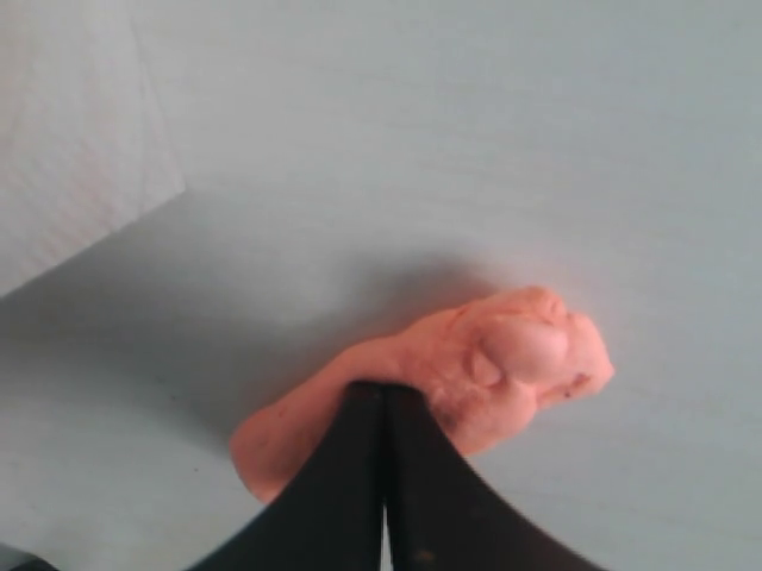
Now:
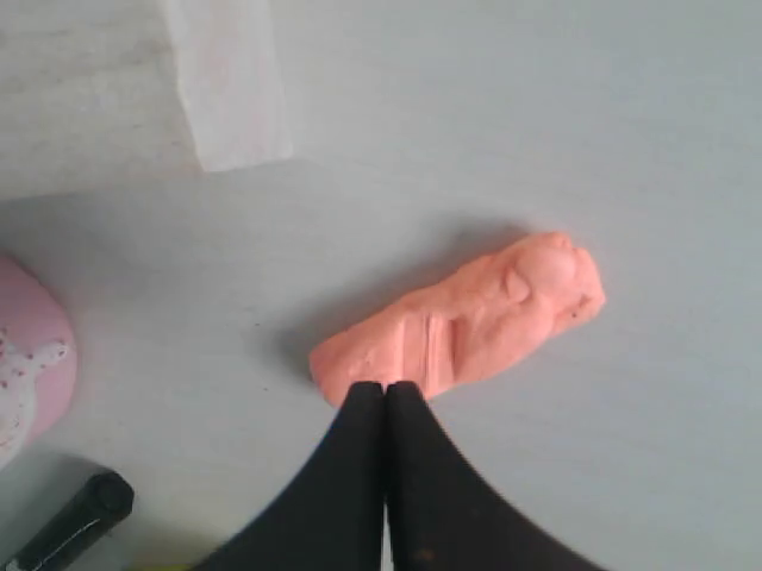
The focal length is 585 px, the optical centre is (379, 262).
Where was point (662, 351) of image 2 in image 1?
[685, 415]
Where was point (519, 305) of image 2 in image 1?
[489, 389]
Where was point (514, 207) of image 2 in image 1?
[481, 244]
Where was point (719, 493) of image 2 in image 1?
out of view
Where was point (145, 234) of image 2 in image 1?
out of view
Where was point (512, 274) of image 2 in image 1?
[478, 355]
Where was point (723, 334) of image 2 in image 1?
out of view
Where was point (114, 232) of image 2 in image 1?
out of view
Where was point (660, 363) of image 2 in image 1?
[682, 429]
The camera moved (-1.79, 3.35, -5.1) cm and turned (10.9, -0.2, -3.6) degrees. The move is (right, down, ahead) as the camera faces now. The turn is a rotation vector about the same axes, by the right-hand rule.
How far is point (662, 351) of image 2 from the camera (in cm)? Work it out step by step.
Same point in image 1: (685, 415)
Lens distortion: small
Without the rotation = (685, 415) rotated by (-10.9, 0.2, 3.6) degrees = (696, 563)
Disparity in y = 563 - 351 = 212 px
Pixels from centre = 563 - 262 = 301 px
Depth = (focal length · move down - pixels from centre · move ahead) / disparity = (585 · 3.35 - 301 · (-5.1)) / 212 = (1959.75 - (-1535.1)) / 212 = 3494.85 / 212 = 16.5 cm
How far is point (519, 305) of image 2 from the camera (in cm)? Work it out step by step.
Same point in image 1: (489, 389)
Lens distortion: small
Without the rotation = (489, 389) rotated by (-10.9, 0.2, 3.6) degrees = (486, 520)
Disparity in y = 520 - 305 = 215 px
Pixels from centre = 520 - 262 = 258 px
Depth = (focal length · move down - pixels from centre · move ahead) / disparity = (585 · 3.35 - 258 · (-5.1)) / 215 = (1959.75 - (-1315.8)) / 215 = 3275.55 / 215 = 15.2 cm
